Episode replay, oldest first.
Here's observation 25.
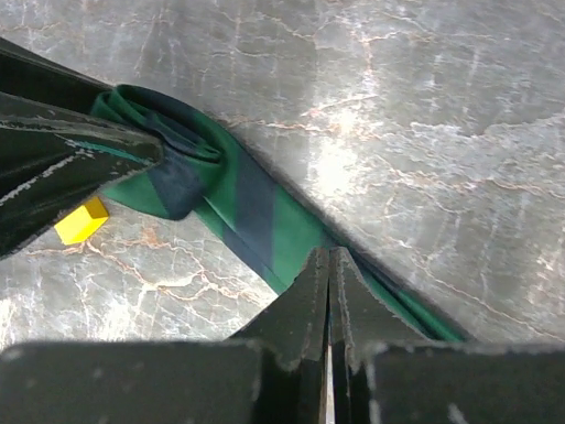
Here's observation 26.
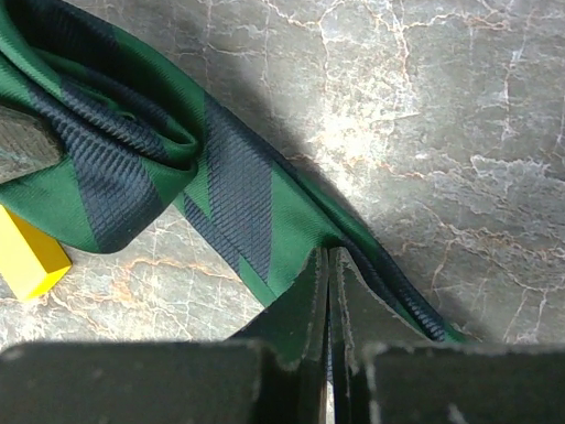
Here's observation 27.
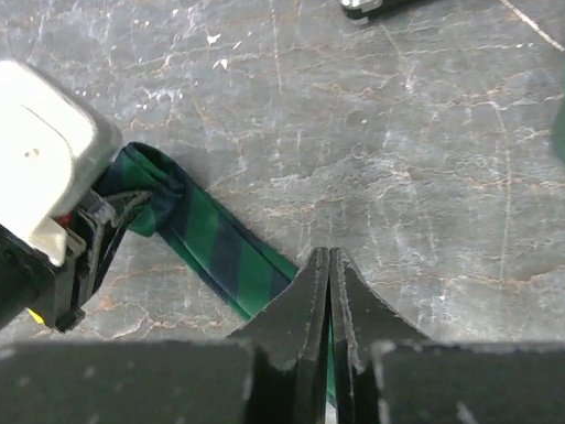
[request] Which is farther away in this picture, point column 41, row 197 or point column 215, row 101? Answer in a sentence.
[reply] For point column 41, row 197 versus point column 215, row 101, the deeper object is point column 215, row 101.
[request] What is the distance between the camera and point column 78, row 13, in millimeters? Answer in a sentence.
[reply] From the viewpoint of this photo, point column 78, row 13 is 429 millimeters away.
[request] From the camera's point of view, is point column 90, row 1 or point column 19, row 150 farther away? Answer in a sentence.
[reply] Ranking point column 19, row 150 and point column 90, row 1 by depth, the farther comes out as point column 90, row 1.
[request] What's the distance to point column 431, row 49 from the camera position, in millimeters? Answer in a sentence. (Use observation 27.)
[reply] Point column 431, row 49 appears at a camera distance of 319 millimeters.
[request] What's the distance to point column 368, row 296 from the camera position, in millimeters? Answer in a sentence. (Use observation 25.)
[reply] Point column 368, row 296 appears at a camera distance of 100 millimeters.
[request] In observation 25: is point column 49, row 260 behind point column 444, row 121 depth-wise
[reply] Yes.
